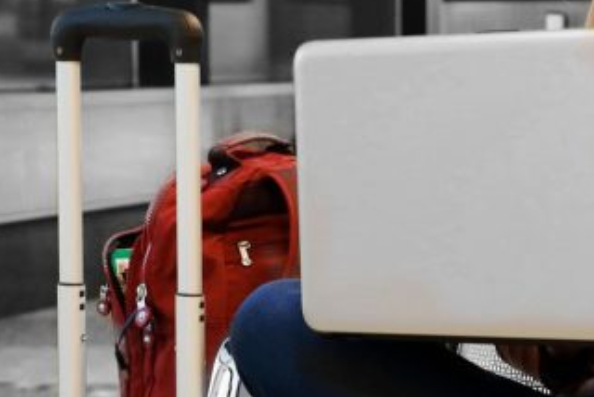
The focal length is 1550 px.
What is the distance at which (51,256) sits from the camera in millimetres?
5383

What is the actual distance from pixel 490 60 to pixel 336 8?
6478 mm

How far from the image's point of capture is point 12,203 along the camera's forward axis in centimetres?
530

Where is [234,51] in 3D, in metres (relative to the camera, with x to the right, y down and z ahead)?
(-0.27, -0.64, 6.77)

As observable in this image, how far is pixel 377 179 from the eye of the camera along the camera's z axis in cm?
115

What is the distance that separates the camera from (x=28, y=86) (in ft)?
18.6

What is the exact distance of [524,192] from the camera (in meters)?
1.10

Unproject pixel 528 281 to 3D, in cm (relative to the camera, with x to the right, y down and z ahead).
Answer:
(16, 6, 110)

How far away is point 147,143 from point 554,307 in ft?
16.0

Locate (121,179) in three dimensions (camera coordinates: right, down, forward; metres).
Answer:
(-0.64, -0.07, 5.79)

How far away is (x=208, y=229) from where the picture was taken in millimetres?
1794

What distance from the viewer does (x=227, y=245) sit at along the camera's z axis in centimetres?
180

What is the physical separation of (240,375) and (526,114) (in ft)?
1.38

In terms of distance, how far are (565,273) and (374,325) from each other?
0.54ft

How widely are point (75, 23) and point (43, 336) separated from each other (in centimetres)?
364

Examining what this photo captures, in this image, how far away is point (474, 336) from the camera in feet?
3.69

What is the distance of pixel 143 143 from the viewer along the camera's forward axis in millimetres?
5877

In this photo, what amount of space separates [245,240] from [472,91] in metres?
0.74

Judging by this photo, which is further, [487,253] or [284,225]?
[284,225]
